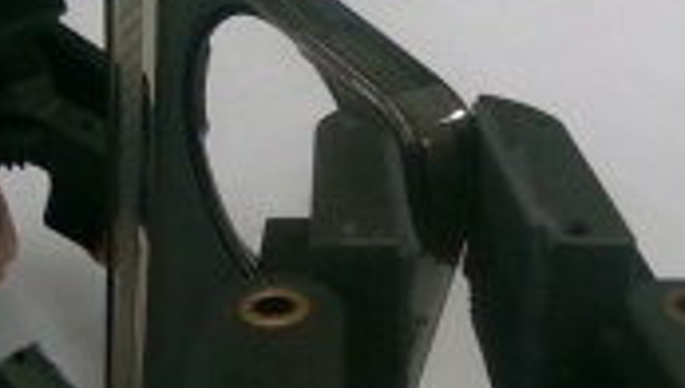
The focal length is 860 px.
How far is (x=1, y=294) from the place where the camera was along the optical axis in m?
0.350

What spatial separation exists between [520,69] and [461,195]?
276 mm

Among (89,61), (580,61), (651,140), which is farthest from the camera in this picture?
(580,61)

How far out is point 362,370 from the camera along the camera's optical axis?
7.9cm

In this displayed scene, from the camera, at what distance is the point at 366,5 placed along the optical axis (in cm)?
42.2

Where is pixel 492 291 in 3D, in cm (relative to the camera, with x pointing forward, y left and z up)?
(9.2, -1.6, -1.0)

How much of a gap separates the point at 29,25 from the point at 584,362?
175 millimetres

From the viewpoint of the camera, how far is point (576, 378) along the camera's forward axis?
7.9 centimetres

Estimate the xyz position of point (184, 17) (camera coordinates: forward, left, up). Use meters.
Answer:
(0.142, 0.026, 0.029)

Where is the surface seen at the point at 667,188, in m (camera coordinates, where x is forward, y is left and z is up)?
(0.308, -0.117, 0.002)

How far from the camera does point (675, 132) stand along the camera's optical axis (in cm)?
32.3

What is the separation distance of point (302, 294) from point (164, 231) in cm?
10.4

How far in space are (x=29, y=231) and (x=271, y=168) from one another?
0.107 m

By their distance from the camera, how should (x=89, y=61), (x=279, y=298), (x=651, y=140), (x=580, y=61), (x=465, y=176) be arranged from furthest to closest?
(x=580, y=61), (x=651, y=140), (x=89, y=61), (x=465, y=176), (x=279, y=298)

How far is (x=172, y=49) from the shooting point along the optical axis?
0.483ft

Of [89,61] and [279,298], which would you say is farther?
[89,61]

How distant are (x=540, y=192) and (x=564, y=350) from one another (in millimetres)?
15

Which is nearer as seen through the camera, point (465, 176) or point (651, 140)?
point (465, 176)

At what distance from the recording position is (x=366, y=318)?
78mm

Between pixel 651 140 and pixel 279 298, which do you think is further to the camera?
pixel 651 140

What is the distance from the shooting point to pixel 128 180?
0.167 metres

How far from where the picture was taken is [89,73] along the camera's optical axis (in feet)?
0.776

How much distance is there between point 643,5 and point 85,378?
10.88 inches
